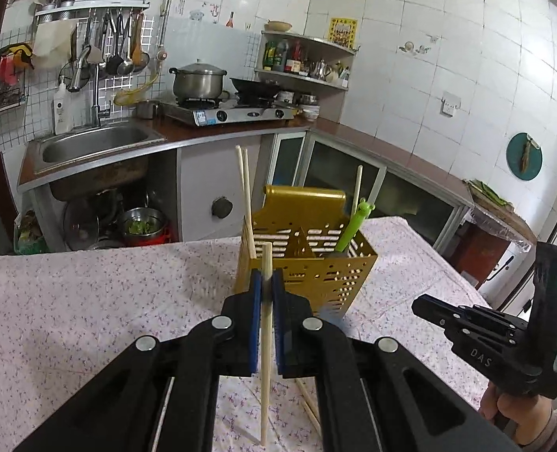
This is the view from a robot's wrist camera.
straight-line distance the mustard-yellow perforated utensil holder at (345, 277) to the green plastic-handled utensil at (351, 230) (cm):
6.7
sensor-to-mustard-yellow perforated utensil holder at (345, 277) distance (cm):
27.7
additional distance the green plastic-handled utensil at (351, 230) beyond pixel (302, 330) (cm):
23.4
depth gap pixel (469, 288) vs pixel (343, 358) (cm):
36.4
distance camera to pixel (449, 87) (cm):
120.5
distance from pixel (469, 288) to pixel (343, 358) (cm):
57.4
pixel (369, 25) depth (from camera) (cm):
132.8
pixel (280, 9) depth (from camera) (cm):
134.9
